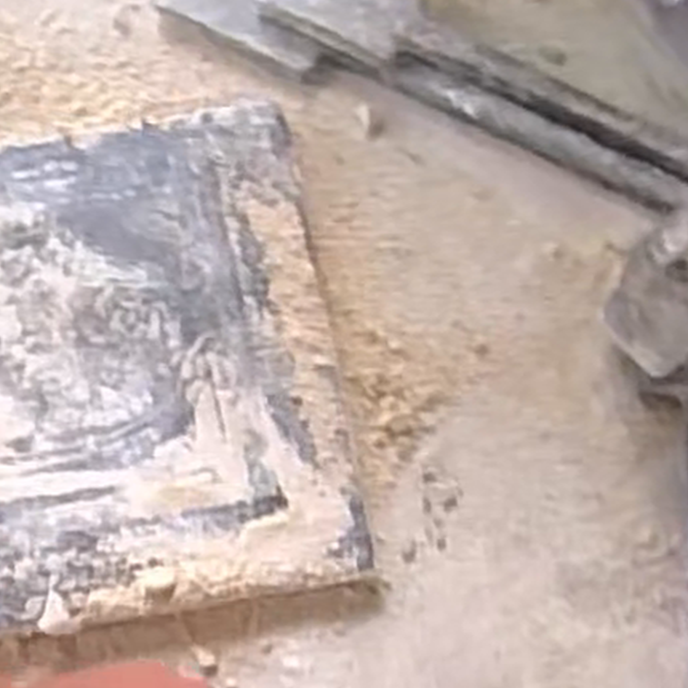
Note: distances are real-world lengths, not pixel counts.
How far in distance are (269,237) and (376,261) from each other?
5.7cm

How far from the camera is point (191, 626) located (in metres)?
0.512

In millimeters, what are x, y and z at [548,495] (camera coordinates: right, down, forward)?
(97, 72, 543)

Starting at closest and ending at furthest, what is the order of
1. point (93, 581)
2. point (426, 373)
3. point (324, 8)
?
point (93, 581), point (426, 373), point (324, 8)

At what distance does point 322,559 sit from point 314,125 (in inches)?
9.49

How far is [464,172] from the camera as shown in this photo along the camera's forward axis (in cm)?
61.7

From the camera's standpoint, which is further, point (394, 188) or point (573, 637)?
point (394, 188)

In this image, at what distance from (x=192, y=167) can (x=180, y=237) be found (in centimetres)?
3.9

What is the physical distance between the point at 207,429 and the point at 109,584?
0.085 m

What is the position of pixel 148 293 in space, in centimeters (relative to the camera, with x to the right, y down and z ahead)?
(-9.6, -2.4, 56.0)

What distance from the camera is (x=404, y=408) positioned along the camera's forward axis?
0.554 meters

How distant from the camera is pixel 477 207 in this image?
0.607 meters

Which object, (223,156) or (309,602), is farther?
(223,156)

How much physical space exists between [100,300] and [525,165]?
236 mm

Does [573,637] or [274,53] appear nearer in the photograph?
[573,637]

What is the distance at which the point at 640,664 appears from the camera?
510 mm

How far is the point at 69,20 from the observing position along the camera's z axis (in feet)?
2.102

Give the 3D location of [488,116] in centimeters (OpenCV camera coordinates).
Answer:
(7.7, -12.1, 62.4)

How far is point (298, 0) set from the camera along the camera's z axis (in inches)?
24.64

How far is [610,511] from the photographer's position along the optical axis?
543 millimetres

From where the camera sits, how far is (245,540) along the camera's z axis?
1.677ft

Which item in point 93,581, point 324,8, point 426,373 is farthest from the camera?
point 324,8

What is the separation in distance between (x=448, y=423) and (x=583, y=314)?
9.5 cm
